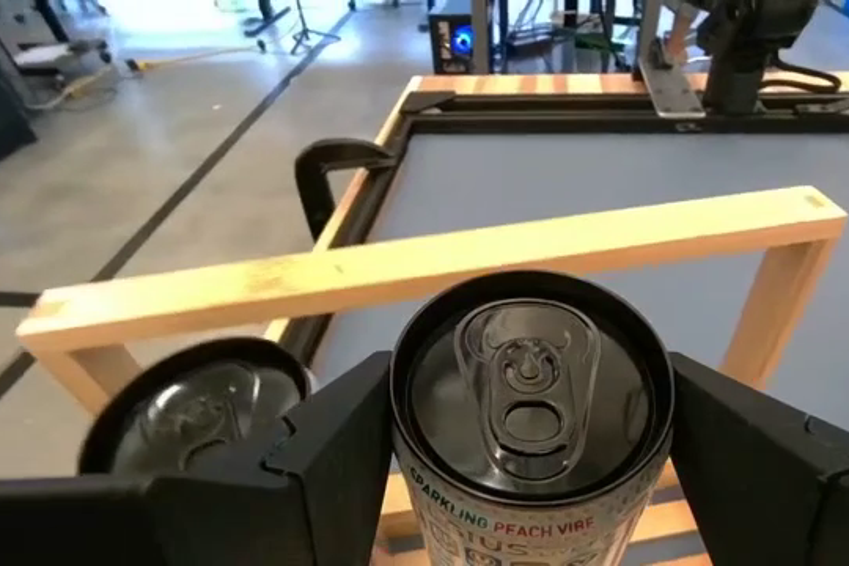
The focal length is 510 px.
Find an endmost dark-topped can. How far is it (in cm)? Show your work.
Location: (533, 403)
Opposite edges: (395, 418), (670, 418)
Size in pixels = 670 - 395 = 275 px
Real size ≈ 4.9 cm
Depth = focal length · real size / size in pixels = 510 · 4.9 / 275 = 9.1 cm
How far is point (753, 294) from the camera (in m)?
0.203
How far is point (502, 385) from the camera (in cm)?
9.5
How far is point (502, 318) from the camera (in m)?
0.104
